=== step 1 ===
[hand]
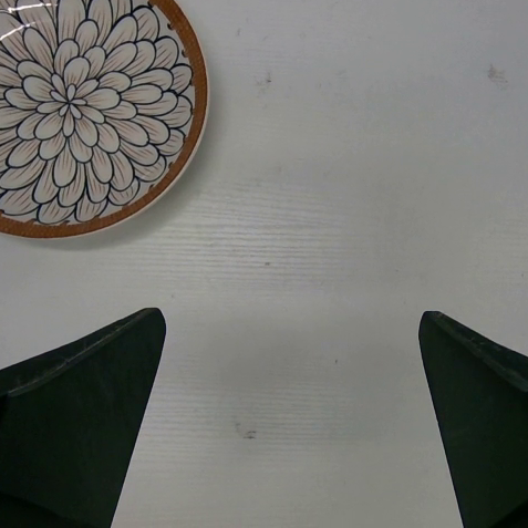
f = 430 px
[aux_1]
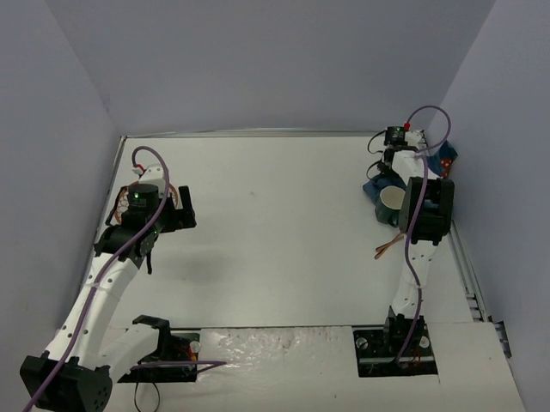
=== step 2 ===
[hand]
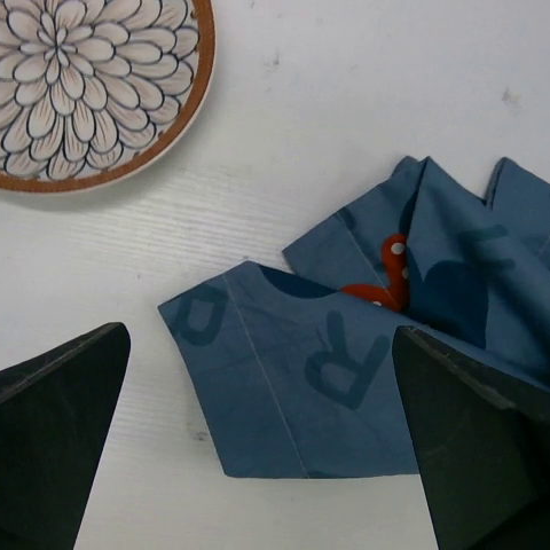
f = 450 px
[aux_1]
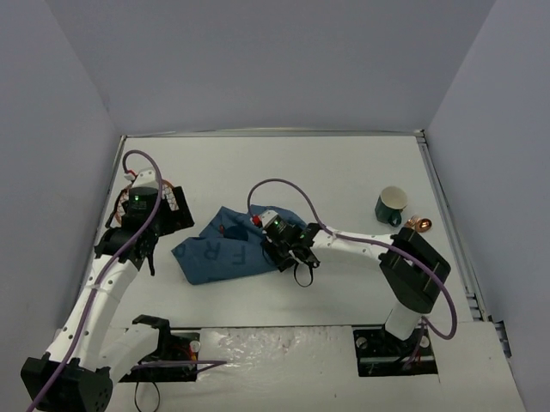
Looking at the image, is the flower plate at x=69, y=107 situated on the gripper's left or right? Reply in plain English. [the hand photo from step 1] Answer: It's left for the flower plate at x=69, y=107.
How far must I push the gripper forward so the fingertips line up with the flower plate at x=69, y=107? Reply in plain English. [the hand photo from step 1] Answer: 8.1 inches more.
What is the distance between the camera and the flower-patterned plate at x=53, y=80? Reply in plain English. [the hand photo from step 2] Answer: 11.5 inches, roughly.
